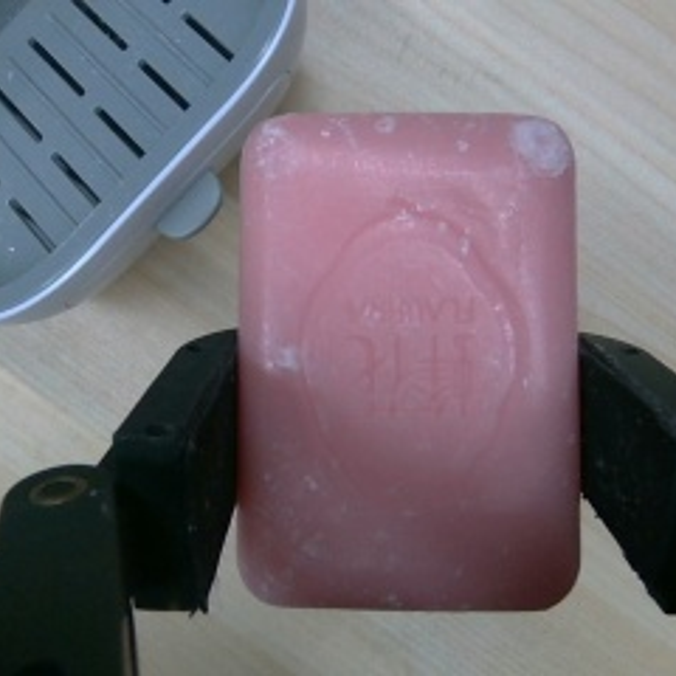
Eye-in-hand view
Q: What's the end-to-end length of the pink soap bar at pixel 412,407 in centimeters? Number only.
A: 7.0
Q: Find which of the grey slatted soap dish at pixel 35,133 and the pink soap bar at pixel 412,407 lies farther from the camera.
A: grey slatted soap dish
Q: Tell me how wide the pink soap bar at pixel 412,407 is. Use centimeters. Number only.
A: 4.8
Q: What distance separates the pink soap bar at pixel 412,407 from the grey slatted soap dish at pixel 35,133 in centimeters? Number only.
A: 13.7
